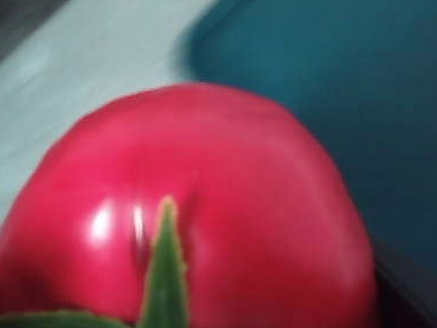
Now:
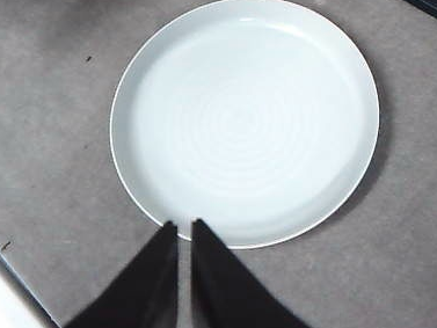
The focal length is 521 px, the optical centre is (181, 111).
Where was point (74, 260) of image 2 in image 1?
out of view
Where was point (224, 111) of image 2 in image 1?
out of view
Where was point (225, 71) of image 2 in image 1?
hidden
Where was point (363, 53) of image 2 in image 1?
hidden
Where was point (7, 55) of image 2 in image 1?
out of view
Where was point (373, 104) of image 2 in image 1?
out of view
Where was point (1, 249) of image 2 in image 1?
out of view
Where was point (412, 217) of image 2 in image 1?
out of view
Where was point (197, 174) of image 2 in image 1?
out of view
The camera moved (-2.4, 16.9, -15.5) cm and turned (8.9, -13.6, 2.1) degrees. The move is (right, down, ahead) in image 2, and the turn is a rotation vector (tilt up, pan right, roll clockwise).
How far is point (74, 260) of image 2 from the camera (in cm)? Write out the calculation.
In image 1: out of view, so can't triangulate
Depth by eye ≈ 36.8 cm
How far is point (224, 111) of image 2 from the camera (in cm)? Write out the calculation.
In image 1: out of view, so can't triangulate
Depth by eye ≈ 37.7 cm
